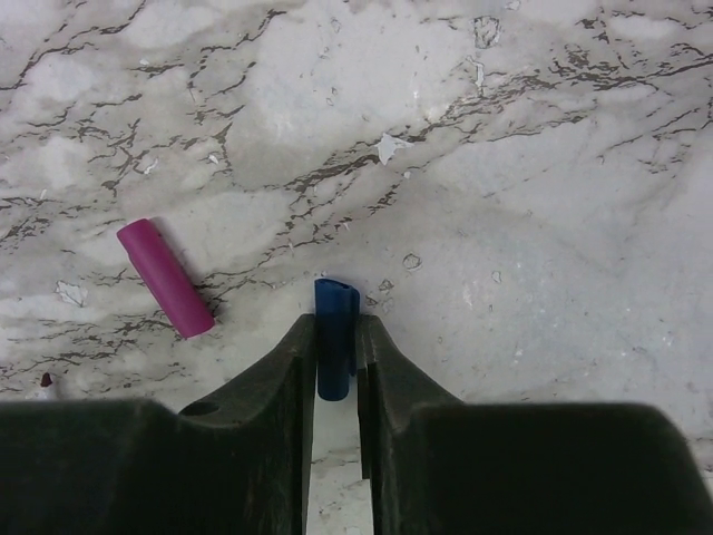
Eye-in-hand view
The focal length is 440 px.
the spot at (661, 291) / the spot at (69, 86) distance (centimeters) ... 20.2
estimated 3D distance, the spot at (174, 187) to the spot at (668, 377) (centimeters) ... 18.0
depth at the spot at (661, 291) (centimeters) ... 14.3
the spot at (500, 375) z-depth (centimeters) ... 15.4
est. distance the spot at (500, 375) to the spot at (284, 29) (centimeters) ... 13.2
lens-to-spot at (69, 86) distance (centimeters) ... 13.7
